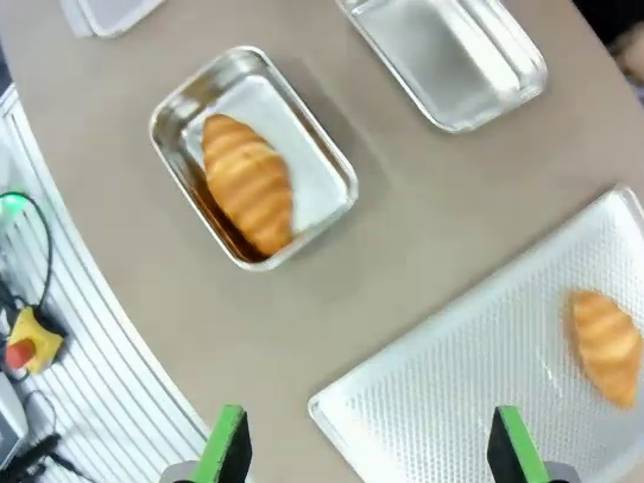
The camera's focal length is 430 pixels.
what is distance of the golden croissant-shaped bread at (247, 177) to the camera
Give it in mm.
Maybe 351 mm.

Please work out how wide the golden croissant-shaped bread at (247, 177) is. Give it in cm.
7.0 cm wide.

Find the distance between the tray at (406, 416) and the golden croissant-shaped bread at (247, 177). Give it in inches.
It's about 10.9 in.

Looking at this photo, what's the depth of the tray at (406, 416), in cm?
42.9 cm.

